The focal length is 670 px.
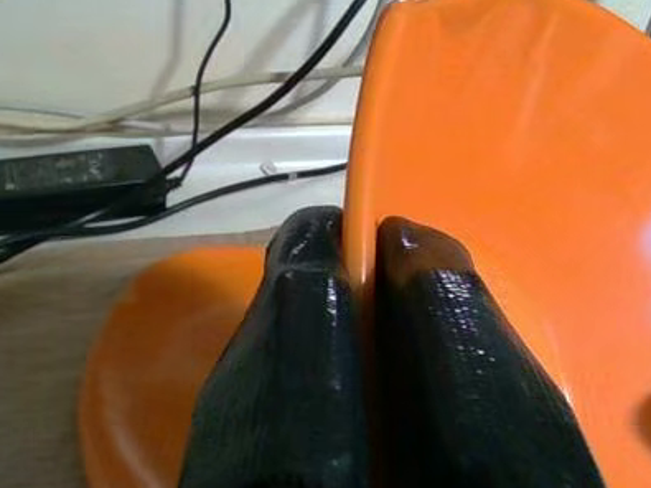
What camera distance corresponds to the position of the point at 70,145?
48.4 centimetres

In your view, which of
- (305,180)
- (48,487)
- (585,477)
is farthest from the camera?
(305,180)

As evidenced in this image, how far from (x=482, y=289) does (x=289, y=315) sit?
2.1 cm

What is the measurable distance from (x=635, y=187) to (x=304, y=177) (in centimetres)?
37.4

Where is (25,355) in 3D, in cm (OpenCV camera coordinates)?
(-15.6, 5.8, 34.8)

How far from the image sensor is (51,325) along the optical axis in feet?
1.201

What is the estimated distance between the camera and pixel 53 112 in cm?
47.1

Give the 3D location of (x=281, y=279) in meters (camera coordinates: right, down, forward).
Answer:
(-0.005, 0.004, 0.072)

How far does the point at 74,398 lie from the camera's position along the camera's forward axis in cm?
33.1

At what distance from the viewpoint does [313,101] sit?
0.548 m

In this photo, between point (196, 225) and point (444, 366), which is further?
point (196, 225)

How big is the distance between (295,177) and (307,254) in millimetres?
470

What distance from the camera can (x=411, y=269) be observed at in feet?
0.248

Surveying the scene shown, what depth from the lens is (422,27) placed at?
117 millimetres

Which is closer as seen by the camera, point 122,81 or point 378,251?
point 378,251

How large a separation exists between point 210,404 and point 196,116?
0.435m

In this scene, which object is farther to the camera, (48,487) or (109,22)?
(109,22)

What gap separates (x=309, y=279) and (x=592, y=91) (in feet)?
0.415

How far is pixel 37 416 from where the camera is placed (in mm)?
321

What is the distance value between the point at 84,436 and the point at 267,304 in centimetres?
27.2

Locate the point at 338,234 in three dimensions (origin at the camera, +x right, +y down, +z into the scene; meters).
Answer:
(0.002, -0.001, 0.085)

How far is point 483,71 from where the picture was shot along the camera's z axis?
0.139 meters

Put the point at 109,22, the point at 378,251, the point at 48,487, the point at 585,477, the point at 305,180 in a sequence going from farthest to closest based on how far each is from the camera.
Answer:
the point at 305,180 > the point at 109,22 > the point at 48,487 > the point at 378,251 > the point at 585,477
